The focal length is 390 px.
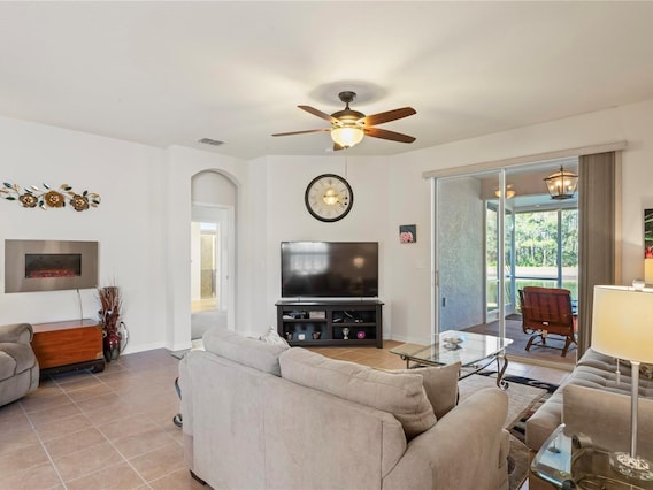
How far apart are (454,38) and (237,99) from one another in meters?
2.01

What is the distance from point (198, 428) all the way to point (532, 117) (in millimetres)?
4305

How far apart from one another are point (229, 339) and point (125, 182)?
12.6ft

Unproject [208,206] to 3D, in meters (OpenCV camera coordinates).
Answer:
(-1.80, -0.59, 5.98)

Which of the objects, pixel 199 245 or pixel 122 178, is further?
pixel 199 245

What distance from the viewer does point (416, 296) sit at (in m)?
5.64

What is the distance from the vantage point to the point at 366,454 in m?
1.41

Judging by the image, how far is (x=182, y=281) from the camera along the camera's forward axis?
5377mm

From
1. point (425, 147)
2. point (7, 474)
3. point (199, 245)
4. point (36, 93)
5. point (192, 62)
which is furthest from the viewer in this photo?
point (199, 245)

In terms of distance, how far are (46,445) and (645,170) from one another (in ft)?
18.3

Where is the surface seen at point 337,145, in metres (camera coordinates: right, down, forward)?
(0.10, -0.94, 3.69)

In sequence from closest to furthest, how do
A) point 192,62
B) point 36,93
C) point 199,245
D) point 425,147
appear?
1. point 192,62
2. point 36,93
3. point 425,147
4. point 199,245

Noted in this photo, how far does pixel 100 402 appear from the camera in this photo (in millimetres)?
3518

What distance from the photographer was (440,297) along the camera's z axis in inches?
218

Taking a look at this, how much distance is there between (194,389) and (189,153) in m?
3.97

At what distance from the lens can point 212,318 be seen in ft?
24.6

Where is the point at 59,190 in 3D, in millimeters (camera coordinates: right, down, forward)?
(-3122, -639, 4593)

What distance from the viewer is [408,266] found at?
5.72 meters

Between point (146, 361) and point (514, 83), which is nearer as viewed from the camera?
point (514, 83)

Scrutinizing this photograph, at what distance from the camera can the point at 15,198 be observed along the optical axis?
14.1 ft

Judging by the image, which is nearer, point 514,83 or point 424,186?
point 514,83

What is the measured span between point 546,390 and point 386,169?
355cm

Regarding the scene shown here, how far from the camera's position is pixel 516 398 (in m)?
3.50
